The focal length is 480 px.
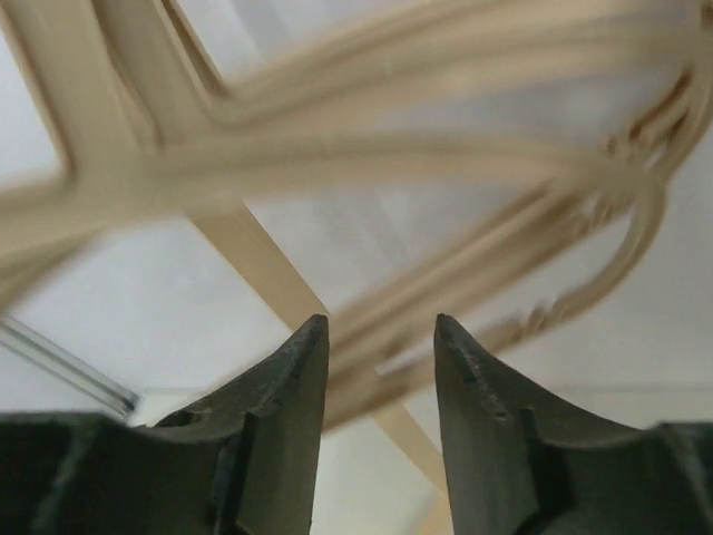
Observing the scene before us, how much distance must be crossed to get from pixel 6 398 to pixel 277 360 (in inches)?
30.02

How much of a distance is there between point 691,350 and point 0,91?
0.577 metres

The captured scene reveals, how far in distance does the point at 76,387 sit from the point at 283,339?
1.372 ft

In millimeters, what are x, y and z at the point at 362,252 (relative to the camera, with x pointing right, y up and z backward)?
(6, 13, -403)

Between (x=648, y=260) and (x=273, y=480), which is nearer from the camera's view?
(x=273, y=480)

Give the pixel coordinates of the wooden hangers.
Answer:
(411, 167)

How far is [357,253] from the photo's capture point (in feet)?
1.326

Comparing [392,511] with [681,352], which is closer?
[681,352]

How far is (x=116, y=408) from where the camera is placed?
32.13 inches

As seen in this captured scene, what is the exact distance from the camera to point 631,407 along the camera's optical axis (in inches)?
18.02

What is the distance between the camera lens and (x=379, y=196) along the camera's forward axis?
13.70 inches

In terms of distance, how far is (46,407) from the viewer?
2.405 feet

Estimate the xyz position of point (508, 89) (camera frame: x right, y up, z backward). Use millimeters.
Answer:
(85, 99, -263)

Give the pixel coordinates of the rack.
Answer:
(256, 258)

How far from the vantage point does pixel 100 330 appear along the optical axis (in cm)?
65.7

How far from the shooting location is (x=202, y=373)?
697 millimetres

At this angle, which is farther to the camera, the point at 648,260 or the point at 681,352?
the point at 681,352

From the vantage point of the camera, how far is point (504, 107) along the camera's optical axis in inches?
10.73

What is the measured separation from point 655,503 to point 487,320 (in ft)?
1.358
